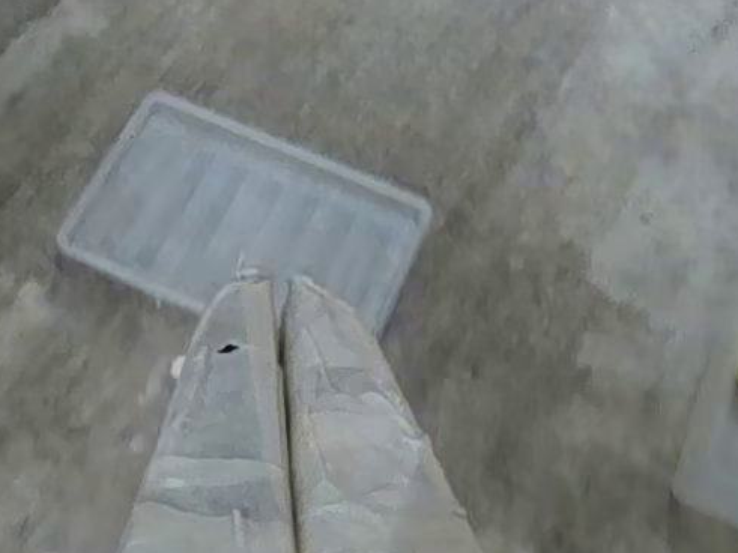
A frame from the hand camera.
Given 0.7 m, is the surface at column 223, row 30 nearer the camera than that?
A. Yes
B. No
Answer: B. No
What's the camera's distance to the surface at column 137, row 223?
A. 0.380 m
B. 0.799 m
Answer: B. 0.799 m
